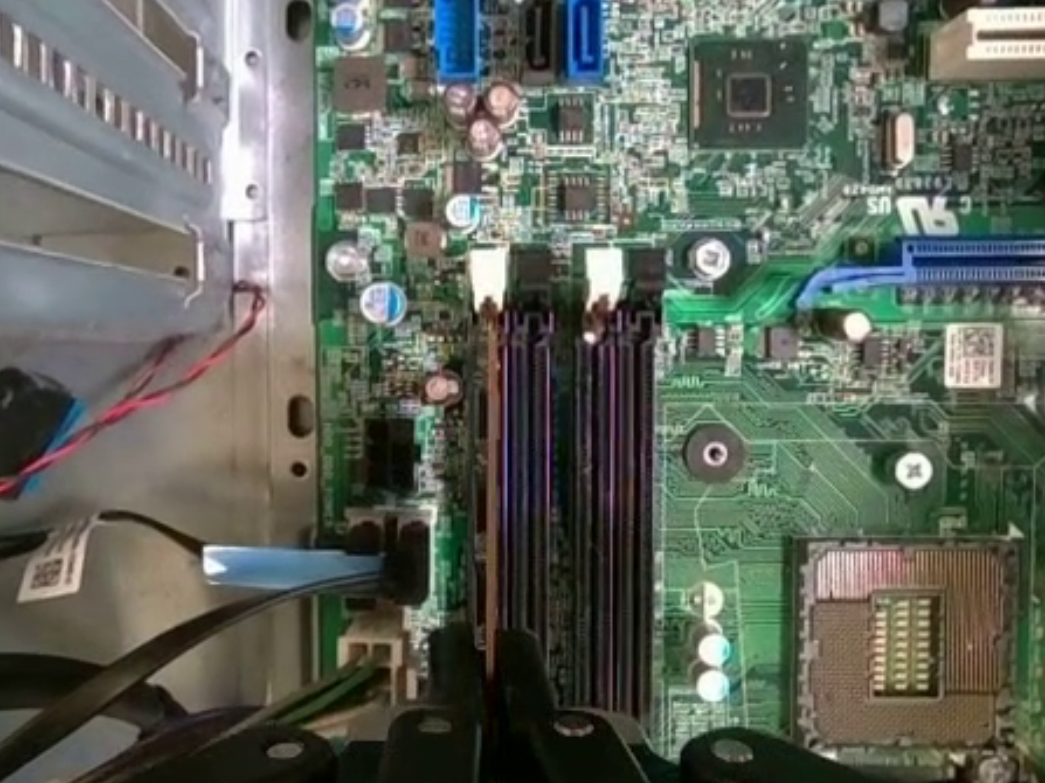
Q1. If you average the pixel positions of the bare processor socket and the white latch, is the result to the left or right of the bare processor socket?
A1. left

Q2. With x increasing rightward, is the step dx from the image centre to the bare processor socket positive?
A2. yes

